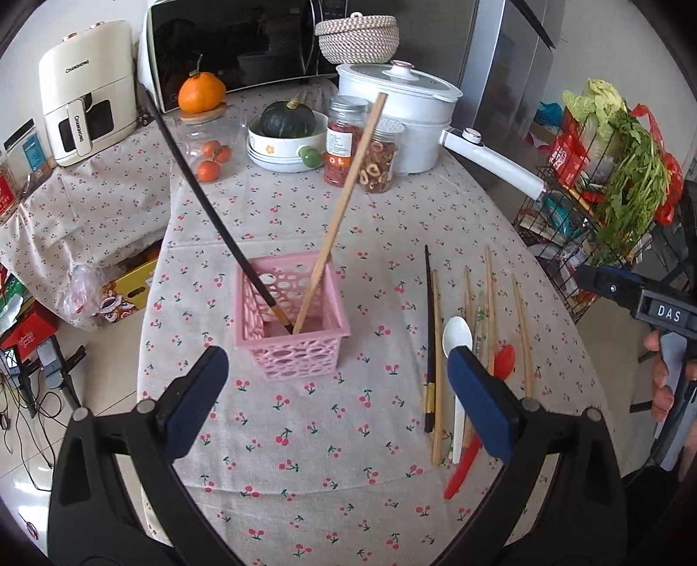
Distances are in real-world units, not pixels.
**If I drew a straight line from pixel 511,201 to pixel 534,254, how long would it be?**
28.4 inches

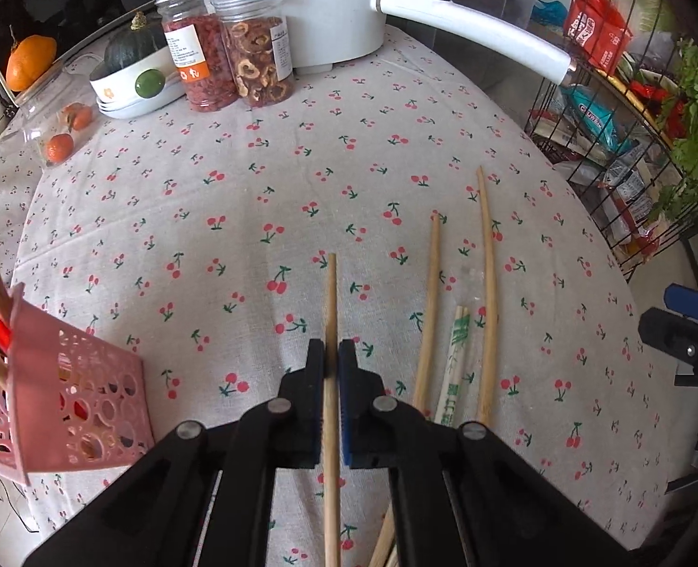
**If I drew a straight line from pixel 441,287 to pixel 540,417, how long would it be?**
4.2 inches

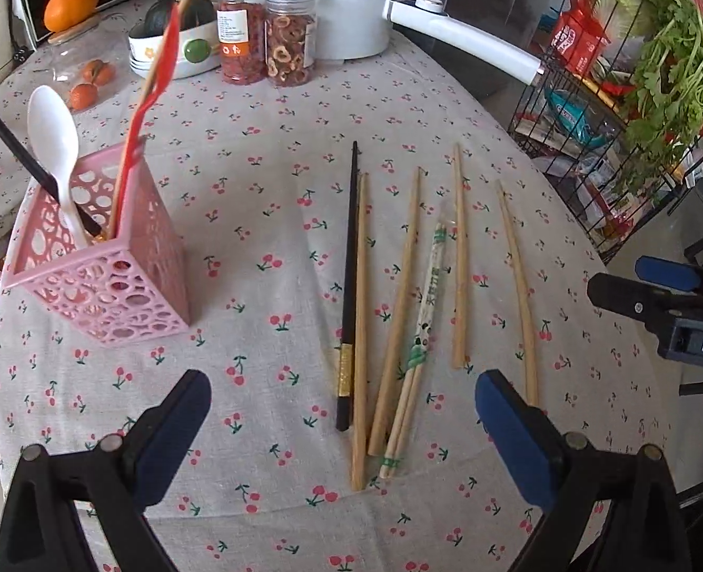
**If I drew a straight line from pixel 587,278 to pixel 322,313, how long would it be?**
9.6 inches

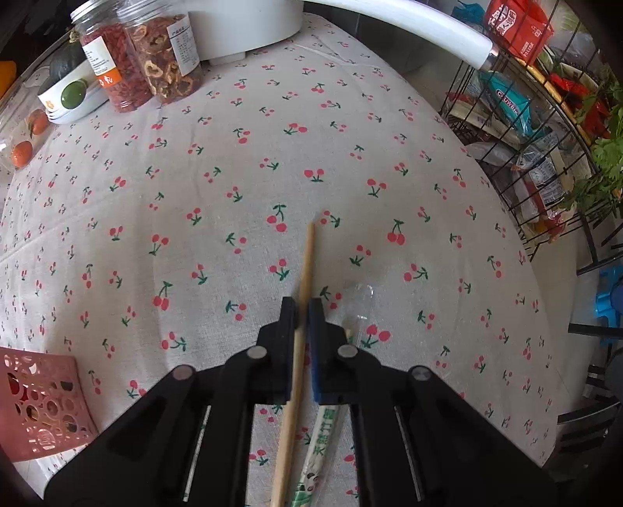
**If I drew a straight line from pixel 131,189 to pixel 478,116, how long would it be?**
17.3 inches

